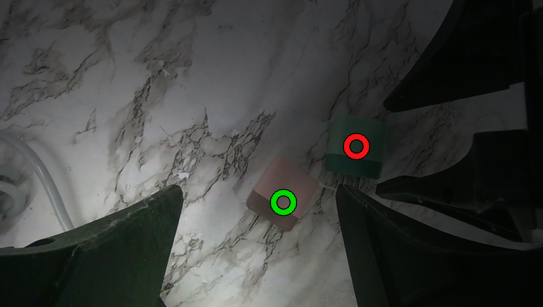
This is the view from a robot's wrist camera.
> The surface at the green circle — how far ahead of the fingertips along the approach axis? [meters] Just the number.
0.025
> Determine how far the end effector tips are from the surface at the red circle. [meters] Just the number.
0.097
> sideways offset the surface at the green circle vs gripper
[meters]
right 0.014
